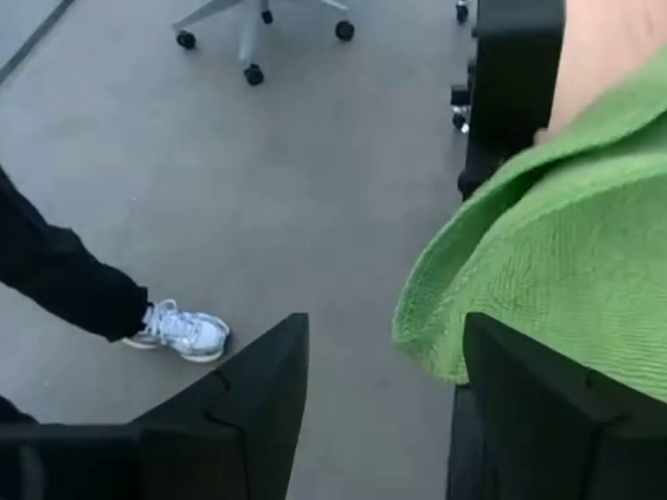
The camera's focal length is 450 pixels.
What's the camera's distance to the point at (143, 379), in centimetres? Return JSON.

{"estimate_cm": 106.9}

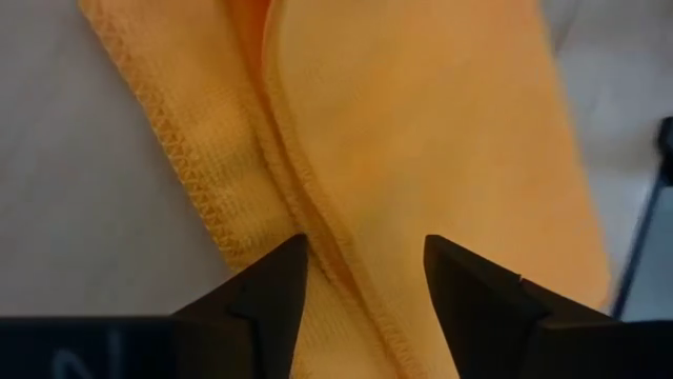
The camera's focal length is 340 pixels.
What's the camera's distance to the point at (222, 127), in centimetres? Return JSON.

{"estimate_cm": 9.0}

